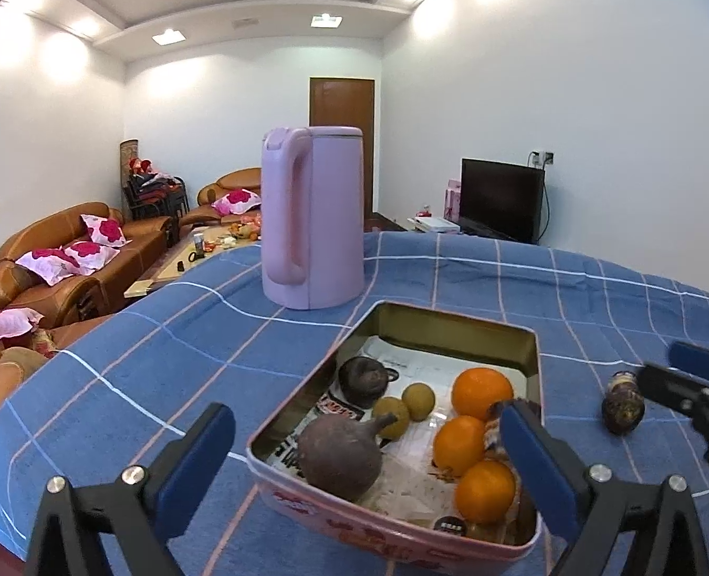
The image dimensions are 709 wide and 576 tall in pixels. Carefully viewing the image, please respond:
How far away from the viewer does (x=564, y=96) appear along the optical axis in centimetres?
120.3

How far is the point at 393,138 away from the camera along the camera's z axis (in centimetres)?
367.0

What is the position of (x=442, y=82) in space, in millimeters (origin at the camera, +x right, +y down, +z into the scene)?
(758, -1857, 2375)

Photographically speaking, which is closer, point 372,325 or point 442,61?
point 372,325

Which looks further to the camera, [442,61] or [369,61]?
[369,61]

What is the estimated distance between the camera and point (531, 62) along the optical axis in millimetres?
1350

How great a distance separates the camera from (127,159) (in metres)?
3.215

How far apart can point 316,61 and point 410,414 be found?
15.083 ft

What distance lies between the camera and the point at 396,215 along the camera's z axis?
152.62 inches

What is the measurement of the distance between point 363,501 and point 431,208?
3.015m

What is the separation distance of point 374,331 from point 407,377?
6.0cm

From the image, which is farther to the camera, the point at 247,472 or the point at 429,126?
the point at 429,126

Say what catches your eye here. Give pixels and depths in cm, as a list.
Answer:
- pink-walled tin tray (375, 530): 11.1 cm
- dark striped fruit (622, 401): 17.6 cm
- tall pink kettle (317, 223): 34.9 cm

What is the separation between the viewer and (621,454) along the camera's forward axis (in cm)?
15.6

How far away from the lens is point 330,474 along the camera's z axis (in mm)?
139

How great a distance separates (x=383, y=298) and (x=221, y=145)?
13.497ft

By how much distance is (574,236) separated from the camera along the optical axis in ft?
4.461

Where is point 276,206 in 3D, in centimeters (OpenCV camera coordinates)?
(-7.2, -7.6, 28.4)
